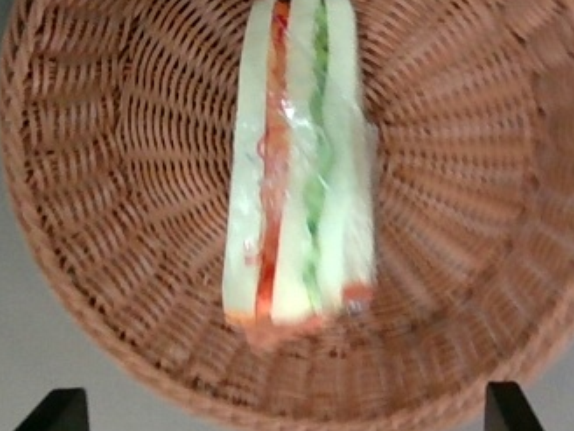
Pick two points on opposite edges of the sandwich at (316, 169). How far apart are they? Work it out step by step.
Real span ~ 5.6 cm
Endpoints: (231, 169), (371, 169)
Span in pixels = 371 - 231 = 140 px
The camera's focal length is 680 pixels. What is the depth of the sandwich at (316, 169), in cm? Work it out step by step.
Distance from the camera = focal length * real span / span in pixels = 680 * 5.6 / 140 = 27.2 cm
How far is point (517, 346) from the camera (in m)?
0.32
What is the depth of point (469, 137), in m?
0.33
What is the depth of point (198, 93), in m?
0.34
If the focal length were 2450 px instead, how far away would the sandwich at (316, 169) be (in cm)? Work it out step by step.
Distance from the camera = focal length * real span / span in pixels = 2450 * 5.6 / 140 = 98.0 cm
